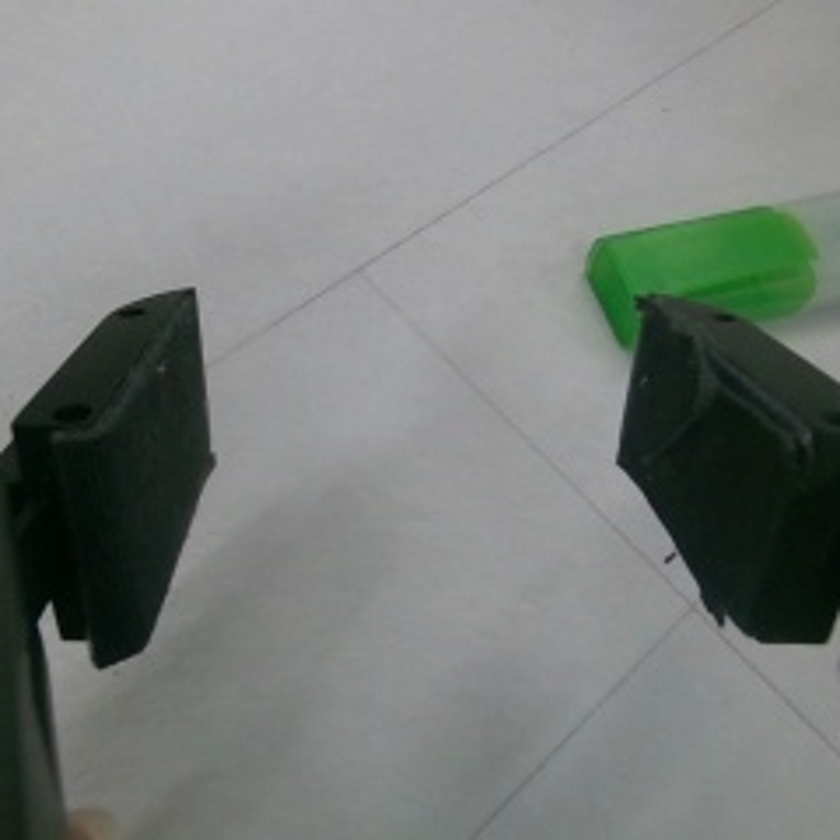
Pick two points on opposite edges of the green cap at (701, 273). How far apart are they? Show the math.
True span ≈ 4.4 cm
Edges: (595, 295), (815, 251)
Apparent span = sqrt((815 - 595)^2 + (295 - 251)^2) = 224 px
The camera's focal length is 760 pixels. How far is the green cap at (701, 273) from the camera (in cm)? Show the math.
Distance from the camera = focal length * true span / apparent span = 760 * 4.4 / 224 = 14.9 cm
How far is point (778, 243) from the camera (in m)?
0.153
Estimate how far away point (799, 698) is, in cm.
12.7
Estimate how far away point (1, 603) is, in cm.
6.1
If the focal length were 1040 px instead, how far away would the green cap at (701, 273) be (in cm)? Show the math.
Distance from the camera = focal length * true span / apparent span = 1040 * 4.4 / 224 = 20.4 cm
